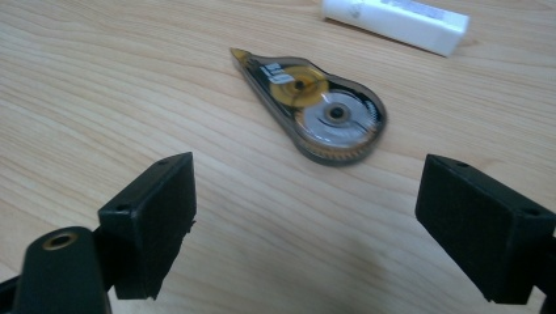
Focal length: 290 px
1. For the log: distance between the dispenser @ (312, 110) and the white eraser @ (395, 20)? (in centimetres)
9.3 cm
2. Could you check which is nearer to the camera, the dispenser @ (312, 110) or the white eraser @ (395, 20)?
the dispenser
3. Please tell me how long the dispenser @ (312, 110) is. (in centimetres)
8.3 cm
